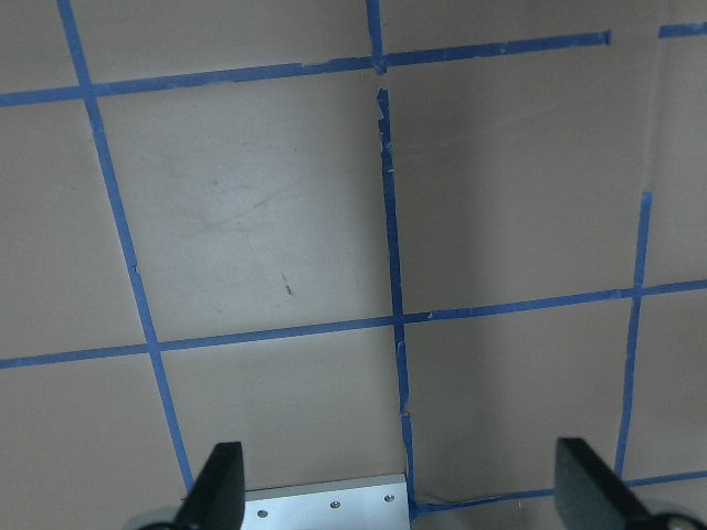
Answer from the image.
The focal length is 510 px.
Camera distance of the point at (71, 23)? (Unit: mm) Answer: Approximately 397 mm
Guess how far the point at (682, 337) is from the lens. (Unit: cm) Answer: Approximately 53.1 cm
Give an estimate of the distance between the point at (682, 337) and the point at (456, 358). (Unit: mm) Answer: Approximately 237 mm
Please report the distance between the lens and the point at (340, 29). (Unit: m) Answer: Approximately 0.410 m
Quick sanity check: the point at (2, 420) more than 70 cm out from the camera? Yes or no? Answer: No
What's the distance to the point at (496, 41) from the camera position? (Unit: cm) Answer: Approximately 41.9 cm
